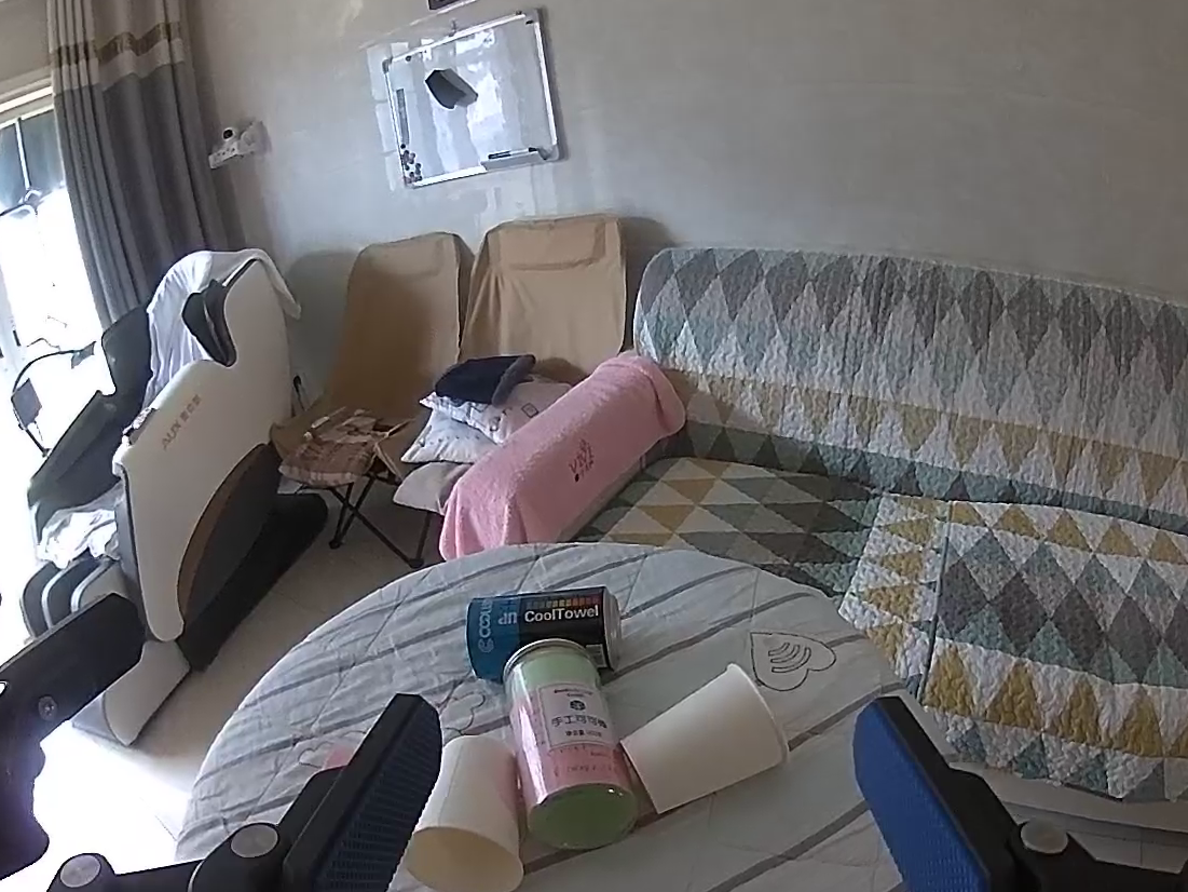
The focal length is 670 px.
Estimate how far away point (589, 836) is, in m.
0.38
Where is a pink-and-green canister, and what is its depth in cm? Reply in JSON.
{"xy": [573, 746], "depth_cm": 38.1}
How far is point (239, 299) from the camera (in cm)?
169.3
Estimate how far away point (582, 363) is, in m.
1.71
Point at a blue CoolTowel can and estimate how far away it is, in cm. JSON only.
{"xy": [544, 624], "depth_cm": 49.1}
